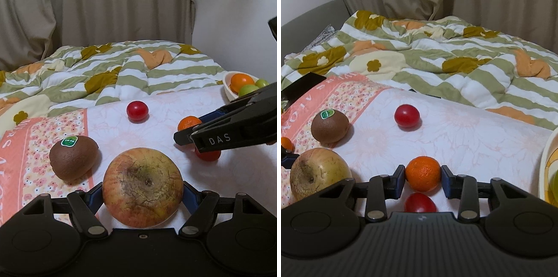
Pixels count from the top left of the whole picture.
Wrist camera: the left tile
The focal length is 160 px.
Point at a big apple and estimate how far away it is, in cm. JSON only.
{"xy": [142, 186], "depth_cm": 11.3}
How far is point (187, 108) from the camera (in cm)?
26.3
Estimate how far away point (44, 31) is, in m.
0.703
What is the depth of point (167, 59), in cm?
77.8
